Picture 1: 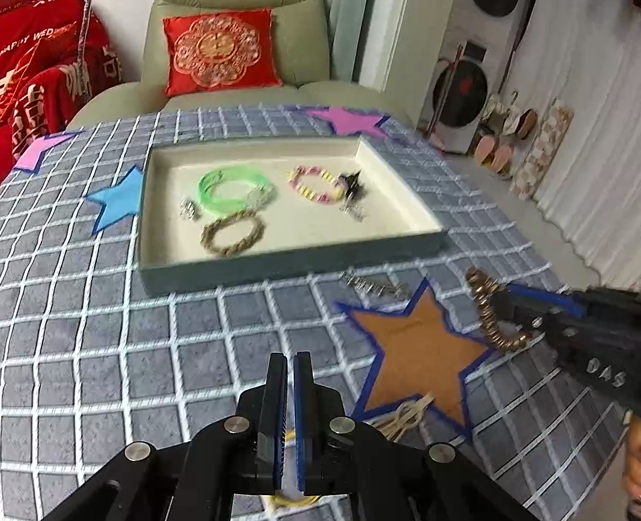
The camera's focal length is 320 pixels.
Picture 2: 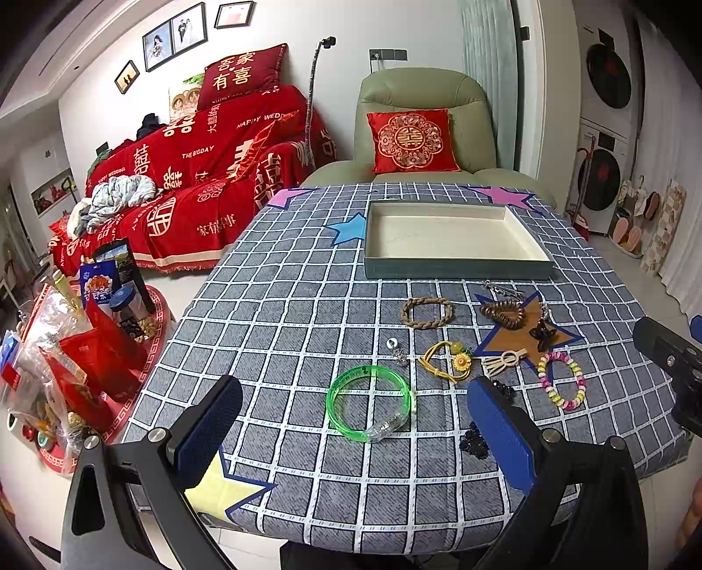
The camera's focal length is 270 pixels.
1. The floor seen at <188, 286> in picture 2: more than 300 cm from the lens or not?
no
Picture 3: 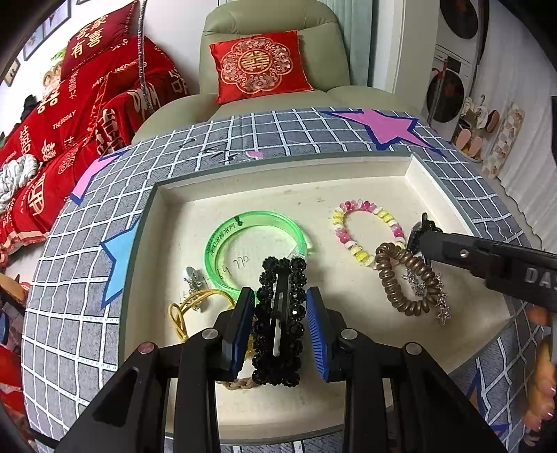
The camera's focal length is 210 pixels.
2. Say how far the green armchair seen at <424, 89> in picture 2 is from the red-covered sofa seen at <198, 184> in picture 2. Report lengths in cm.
About 143.1 cm apart.
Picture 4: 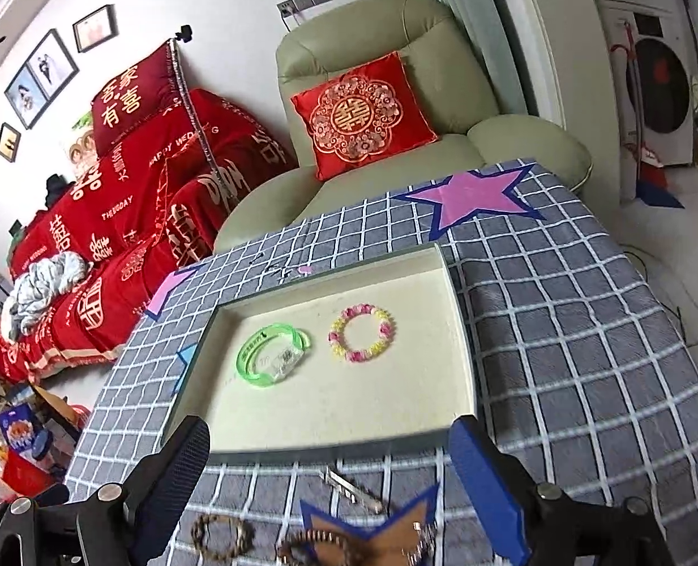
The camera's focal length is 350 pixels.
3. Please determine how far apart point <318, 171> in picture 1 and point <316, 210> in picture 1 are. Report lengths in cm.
Roughly 7.7 cm in a straight line.
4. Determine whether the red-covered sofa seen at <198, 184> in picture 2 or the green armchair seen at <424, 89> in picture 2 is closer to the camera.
The green armchair is nearer.
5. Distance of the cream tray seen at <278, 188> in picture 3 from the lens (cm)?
Looks like 21.4 cm.
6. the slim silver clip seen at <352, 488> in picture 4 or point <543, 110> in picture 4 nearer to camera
the slim silver clip seen at <352, 488> in picture 4
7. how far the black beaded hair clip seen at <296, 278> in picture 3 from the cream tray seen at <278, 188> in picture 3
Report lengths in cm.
It's about 11.4 cm.
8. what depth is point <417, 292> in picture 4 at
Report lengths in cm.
Around 36.2 cm.
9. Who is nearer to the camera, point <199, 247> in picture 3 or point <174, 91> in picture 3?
Closer: point <199, 247> in picture 3
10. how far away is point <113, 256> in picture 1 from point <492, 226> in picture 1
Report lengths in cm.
47.2 cm
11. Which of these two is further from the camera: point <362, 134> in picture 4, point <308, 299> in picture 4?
Point <362, 134> in picture 4 is deeper.
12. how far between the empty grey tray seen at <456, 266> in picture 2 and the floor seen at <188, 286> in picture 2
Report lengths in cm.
The distance is about 149.7 cm.
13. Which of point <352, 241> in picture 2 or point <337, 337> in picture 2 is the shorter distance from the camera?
Point <337, 337> in picture 2 is nearer the lens.
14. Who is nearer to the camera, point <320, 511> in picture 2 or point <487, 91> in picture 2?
Point <320, 511> in picture 2 is nearer the lens.
